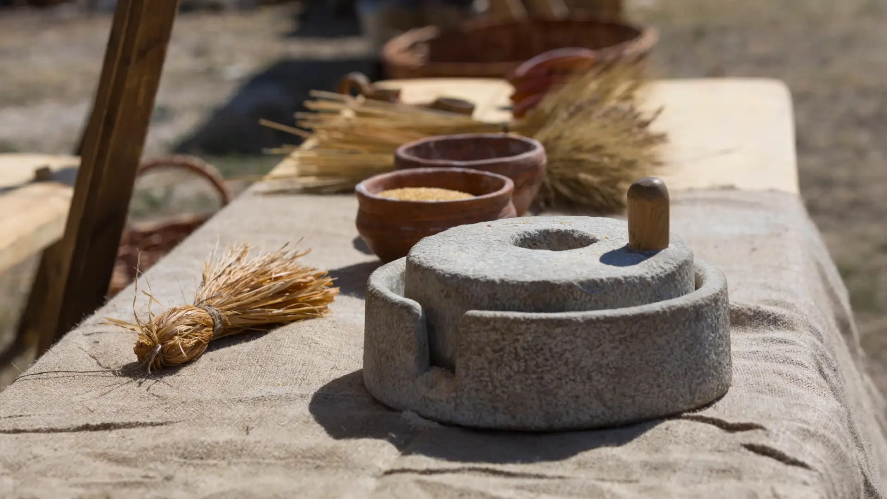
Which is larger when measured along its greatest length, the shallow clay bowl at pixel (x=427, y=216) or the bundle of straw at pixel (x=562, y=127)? the bundle of straw
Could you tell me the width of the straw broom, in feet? roughly 0.3 feet
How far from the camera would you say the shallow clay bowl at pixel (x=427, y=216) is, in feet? roughly 4.9 feet
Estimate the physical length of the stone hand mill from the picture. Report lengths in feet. roughly 1.0 feet
